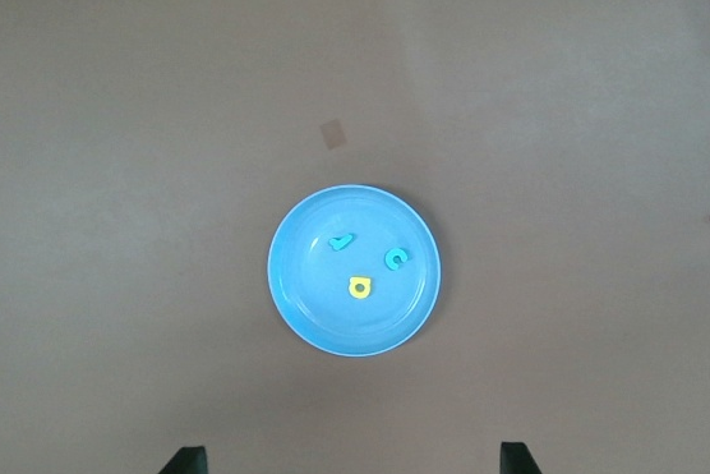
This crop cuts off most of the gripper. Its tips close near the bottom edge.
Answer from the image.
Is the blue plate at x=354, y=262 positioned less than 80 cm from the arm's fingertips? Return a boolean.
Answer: True
